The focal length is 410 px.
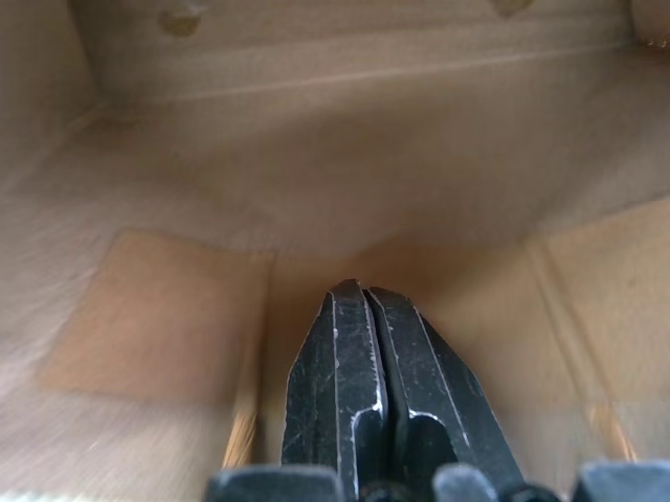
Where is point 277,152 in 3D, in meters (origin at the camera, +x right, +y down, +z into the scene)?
(-0.017, -0.032, 0.134)

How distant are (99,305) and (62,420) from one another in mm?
27

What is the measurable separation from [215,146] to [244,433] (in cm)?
9.0

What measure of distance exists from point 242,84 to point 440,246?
8.7 centimetres

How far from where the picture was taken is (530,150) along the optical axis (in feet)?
0.417

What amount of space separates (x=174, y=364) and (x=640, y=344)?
100mm

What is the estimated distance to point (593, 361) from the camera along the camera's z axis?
0.289 feet

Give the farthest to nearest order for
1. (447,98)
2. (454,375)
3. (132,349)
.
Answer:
(447,98), (132,349), (454,375)

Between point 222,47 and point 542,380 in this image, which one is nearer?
point 542,380

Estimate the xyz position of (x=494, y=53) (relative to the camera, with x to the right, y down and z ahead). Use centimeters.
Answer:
(5.7, -6.9, 14.3)

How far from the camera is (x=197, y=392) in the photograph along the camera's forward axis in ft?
0.288

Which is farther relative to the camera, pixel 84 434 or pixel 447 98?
pixel 447 98

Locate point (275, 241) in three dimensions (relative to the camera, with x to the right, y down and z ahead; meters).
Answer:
(-0.015, -0.003, 0.117)

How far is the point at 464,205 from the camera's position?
12.0 cm

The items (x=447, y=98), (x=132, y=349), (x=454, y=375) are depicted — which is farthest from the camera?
(x=447, y=98)

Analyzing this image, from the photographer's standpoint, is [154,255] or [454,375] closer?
[454,375]

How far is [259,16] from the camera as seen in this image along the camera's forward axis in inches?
5.55

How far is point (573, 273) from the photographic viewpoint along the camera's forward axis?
0.332 feet

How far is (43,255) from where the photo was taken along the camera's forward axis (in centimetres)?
10.3

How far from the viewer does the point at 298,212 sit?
0.403 feet

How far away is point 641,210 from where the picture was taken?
0.103 meters

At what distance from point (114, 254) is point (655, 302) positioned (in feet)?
0.422

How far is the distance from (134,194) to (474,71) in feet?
0.393
